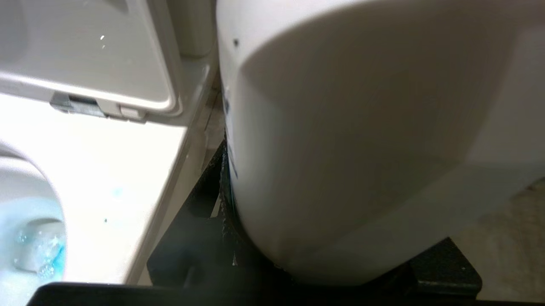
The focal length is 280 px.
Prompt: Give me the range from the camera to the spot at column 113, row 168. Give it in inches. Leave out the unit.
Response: 11.9

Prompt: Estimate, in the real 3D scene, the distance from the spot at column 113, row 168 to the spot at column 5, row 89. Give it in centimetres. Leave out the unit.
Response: 15.0

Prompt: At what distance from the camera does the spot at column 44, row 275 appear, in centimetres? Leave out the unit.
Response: 41.3

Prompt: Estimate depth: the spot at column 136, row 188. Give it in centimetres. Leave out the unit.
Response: 30.0

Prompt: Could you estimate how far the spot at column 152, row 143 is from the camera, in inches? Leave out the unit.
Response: 12.5

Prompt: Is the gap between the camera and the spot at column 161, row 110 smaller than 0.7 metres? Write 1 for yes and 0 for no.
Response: 1

